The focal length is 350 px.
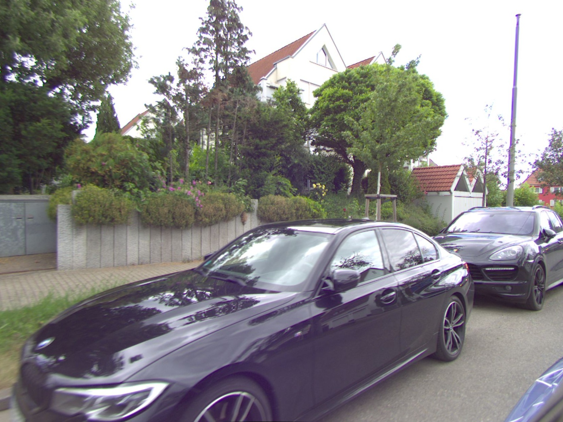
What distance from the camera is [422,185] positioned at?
18296mm

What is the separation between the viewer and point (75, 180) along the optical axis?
27.9ft

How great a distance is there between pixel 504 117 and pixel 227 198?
1064 cm

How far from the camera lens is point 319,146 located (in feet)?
62.6

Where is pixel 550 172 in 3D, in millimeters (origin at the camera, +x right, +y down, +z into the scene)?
(16119, -2235, 21635)

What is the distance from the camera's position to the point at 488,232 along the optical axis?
250 inches

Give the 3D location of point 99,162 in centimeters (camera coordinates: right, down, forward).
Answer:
(-405, -103, 760)

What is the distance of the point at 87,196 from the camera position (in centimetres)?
675

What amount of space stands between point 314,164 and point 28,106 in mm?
12233

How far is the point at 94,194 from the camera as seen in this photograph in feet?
22.4

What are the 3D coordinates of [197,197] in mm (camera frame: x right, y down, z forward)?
(-2006, -314, 8249)

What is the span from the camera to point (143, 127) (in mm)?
7819

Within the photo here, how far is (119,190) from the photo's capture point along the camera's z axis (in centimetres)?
747

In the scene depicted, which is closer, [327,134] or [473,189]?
[327,134]

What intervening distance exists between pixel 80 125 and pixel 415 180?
15172 millimetres

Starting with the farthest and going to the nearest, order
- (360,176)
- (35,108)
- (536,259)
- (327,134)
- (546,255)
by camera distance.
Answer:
1. (360,176)
2. (327,134)
3. (35,108)
4. (546,255)
5. (536,259)

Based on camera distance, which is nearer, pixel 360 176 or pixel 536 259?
pixel 536 259

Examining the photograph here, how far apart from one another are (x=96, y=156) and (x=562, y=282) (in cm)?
1013

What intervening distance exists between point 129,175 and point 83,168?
1.04 m

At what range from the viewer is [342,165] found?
21.7 m

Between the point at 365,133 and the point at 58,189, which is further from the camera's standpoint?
the point at 365,133

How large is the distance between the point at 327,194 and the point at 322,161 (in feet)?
5.97

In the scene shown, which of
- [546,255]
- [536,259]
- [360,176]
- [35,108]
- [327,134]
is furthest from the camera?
[360,176]
